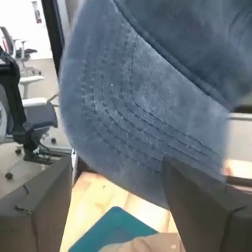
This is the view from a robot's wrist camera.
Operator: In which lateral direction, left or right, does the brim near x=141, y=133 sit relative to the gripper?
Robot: right
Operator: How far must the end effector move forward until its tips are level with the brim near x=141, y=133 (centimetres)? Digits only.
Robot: 1.2
